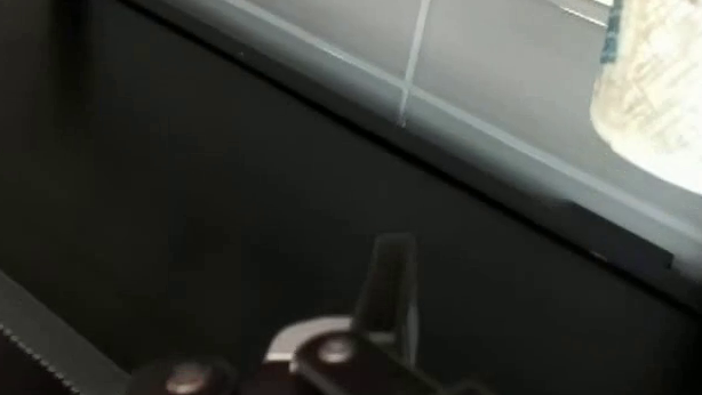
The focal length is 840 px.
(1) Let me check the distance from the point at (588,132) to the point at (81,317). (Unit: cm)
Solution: about 30cm
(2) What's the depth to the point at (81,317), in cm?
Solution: about 37cm
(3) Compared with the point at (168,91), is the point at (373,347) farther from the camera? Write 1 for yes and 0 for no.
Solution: 0
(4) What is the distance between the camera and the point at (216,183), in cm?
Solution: about 48cm
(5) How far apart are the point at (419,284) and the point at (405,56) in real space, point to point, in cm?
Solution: about 21cm
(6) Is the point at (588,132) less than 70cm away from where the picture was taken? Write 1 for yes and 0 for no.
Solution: 1
